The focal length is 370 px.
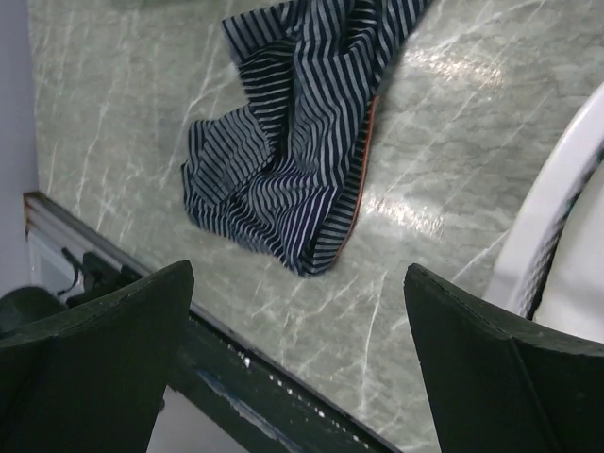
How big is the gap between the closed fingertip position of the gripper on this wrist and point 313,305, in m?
0.194

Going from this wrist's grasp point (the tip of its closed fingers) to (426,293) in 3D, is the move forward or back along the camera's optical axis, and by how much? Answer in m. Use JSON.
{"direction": "back", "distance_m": 0.029}

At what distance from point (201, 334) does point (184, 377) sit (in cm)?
8.1

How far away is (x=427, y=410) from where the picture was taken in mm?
294

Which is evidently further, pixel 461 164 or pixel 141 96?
pixel 141 96

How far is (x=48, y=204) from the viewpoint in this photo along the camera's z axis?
590mm

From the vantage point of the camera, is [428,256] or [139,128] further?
[139,128]

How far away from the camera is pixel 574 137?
0.512ft

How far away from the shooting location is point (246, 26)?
0.773 feet

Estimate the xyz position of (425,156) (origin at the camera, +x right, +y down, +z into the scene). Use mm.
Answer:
(80, -47, 255)

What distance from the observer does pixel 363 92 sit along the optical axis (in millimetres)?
244

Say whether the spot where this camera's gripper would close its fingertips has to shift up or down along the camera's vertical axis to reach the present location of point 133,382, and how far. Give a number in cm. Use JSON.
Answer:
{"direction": "down", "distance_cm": 2.5}

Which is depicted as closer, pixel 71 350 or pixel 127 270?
pixel 71 350

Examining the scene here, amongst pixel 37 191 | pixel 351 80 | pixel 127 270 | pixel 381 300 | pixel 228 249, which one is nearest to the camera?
pixel 351 80

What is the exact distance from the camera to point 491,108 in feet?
0.744

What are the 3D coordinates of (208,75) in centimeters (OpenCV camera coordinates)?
(-9.5, -14.0, 34.8)

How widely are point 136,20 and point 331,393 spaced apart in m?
0.427

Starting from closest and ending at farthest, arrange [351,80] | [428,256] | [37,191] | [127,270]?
[351,80] < [428,256] < [127,270] < [37,191]

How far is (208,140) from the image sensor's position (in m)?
0.336

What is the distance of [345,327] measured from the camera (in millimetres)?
322

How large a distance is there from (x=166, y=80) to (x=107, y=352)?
356 millimetres

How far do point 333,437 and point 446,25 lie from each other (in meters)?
0.358

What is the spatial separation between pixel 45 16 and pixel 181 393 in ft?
1.722

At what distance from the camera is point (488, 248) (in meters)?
0.245

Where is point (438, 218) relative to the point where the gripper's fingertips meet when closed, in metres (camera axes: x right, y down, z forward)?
(0.096, -0.023, 0.110)

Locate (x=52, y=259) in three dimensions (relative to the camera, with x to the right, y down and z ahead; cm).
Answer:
(-43.1, 5.8, 61.6)

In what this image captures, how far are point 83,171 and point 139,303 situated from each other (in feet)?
1.620
